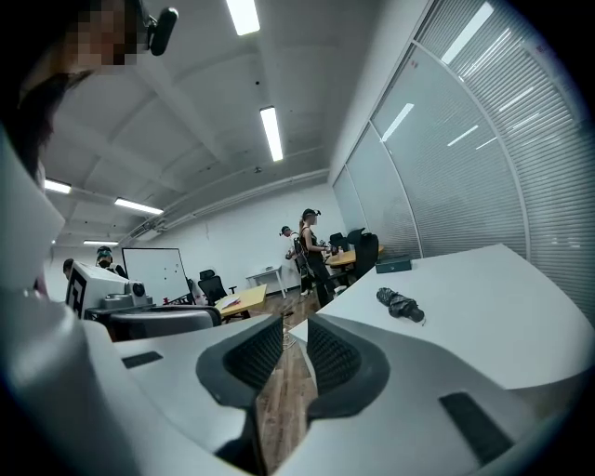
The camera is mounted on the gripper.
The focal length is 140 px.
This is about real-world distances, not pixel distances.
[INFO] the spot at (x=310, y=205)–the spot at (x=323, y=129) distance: 1.8 metres
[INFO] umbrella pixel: (x=400, y=305)
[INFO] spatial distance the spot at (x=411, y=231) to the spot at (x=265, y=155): 3.5 metres
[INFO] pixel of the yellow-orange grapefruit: no yellow-orange grapefruit in this image
